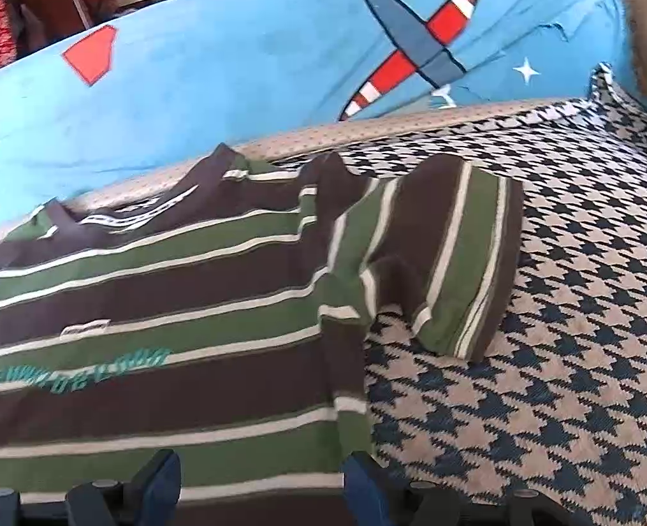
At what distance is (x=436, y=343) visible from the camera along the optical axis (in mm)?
226

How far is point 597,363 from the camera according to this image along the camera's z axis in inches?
8.06

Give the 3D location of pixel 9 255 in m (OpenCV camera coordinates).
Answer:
(-0.274, -0.017, 0.356)

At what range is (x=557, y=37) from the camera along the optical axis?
42.0 cm

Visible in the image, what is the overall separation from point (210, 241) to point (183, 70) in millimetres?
199

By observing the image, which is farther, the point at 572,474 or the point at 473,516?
the point at 572,474

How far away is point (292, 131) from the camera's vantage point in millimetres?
436

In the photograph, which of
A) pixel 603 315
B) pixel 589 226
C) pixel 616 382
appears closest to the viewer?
pixel 616 382

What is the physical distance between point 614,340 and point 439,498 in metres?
0.183

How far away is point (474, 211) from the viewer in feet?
0.974

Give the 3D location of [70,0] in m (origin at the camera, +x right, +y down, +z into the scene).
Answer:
(-0.734, -0.868, 1.174)

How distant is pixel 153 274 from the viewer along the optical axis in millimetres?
309

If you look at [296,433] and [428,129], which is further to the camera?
[428,129]

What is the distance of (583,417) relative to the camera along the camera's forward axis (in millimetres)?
184

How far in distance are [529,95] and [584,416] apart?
371mm

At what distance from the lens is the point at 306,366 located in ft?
0.747

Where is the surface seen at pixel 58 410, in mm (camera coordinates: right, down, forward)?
(-153, 81, 234)

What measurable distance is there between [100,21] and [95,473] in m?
1.492

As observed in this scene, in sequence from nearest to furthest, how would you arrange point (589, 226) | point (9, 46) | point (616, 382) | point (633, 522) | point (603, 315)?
point (633, 522) < point (616, 382) < point (603, 315) < point (589, 226) < point (9, 46)

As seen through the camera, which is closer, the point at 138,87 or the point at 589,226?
the point at 589,226

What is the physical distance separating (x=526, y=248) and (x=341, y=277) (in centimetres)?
12.0

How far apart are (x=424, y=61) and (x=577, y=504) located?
39.7 cm

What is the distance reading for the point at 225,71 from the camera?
1.367 feet
